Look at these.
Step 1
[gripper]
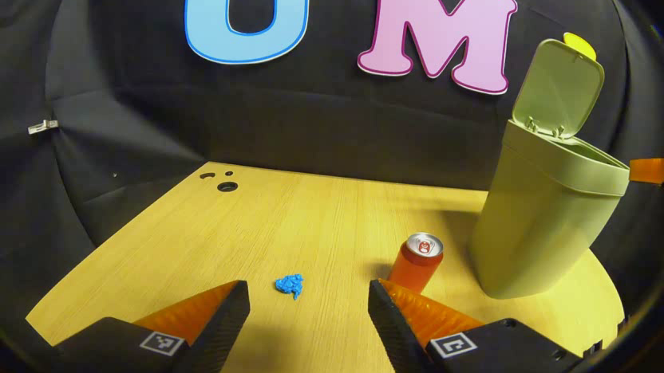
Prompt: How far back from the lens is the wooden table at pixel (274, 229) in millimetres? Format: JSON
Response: {"result_mm": 496}

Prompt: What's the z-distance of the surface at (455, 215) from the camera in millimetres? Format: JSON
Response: {"result_mm": 588}

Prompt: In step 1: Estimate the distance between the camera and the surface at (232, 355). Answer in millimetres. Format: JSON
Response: {"result_mm": 238}

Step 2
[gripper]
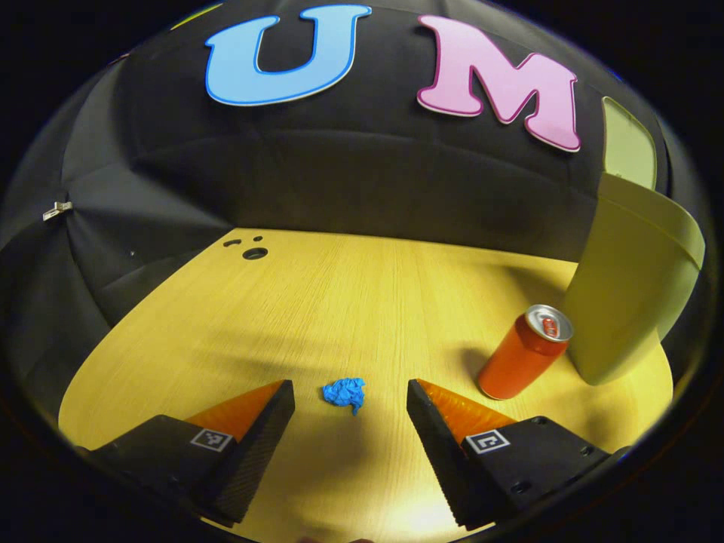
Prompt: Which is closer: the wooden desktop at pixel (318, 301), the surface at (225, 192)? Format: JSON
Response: {"result": "wooden desktop at pixel (318, 301)"}

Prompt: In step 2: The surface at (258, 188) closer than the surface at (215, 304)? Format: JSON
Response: {"result": false}

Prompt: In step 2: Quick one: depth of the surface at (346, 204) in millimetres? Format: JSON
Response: {"result_mm": 488}

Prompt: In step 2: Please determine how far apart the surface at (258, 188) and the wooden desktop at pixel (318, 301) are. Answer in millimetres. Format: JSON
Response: {"result_mm": 322}

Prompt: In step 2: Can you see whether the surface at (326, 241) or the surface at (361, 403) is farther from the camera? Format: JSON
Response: {"result": "surface at (326, 241)"}

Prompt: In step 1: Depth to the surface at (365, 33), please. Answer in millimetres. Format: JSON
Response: {"result_mm": 437}

